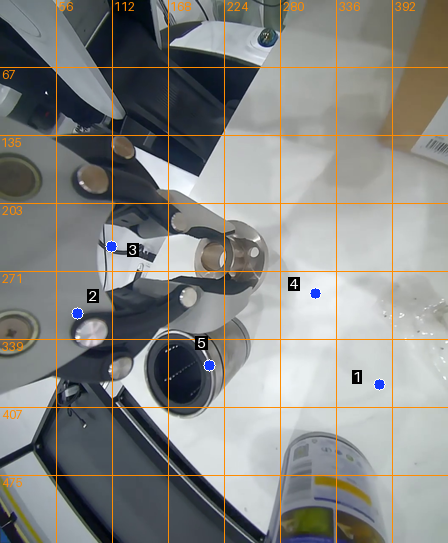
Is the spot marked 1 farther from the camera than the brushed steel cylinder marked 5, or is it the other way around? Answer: the spot marked 1
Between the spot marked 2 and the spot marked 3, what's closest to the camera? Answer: the spot marked 2
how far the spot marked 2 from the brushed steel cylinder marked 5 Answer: around 7.3 centimeters
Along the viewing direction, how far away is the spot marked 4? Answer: around 16.0 centimeters
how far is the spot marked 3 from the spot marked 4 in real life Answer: around 112.0 centimeters
